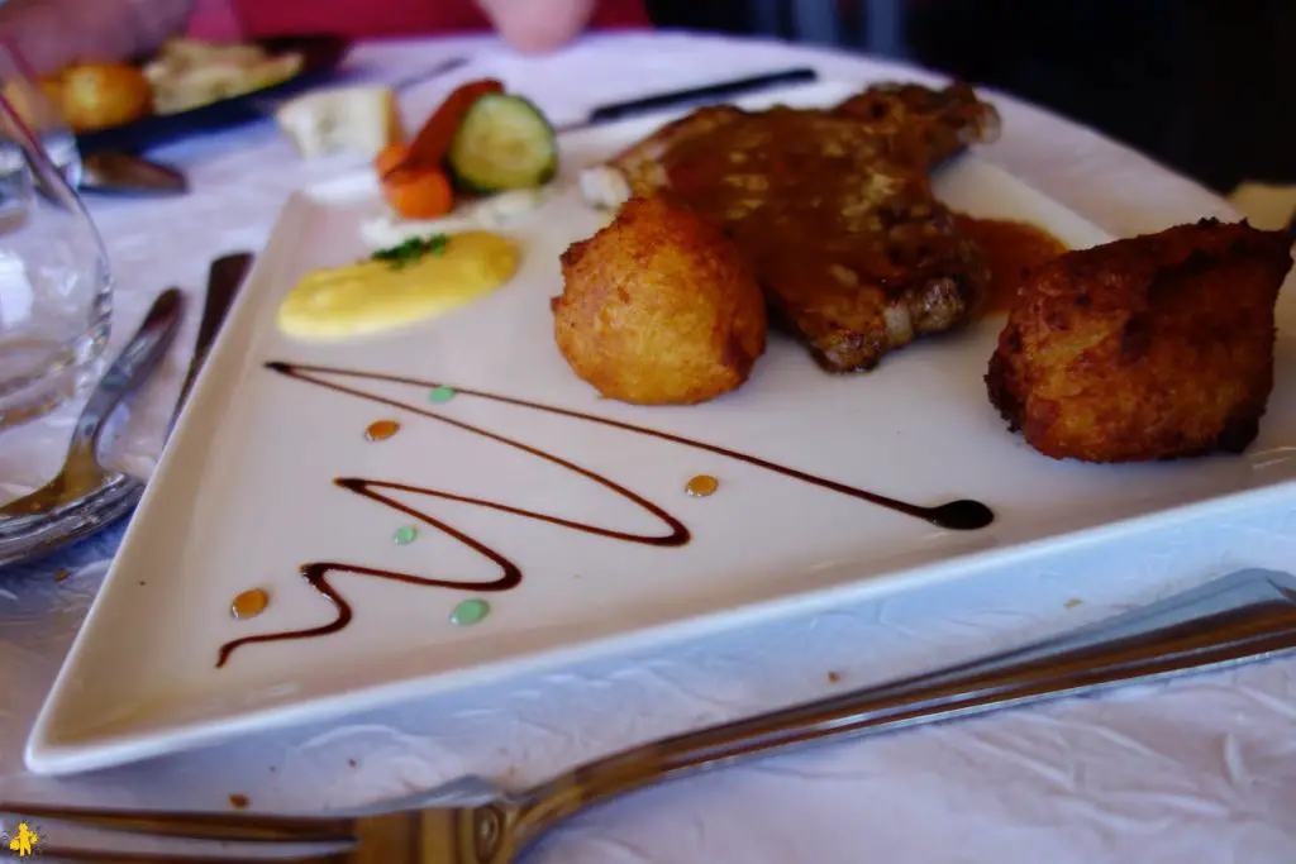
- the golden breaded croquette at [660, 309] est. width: 0.048m
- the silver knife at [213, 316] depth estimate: 0.387m
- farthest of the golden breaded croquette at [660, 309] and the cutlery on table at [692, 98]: The cutlery on table
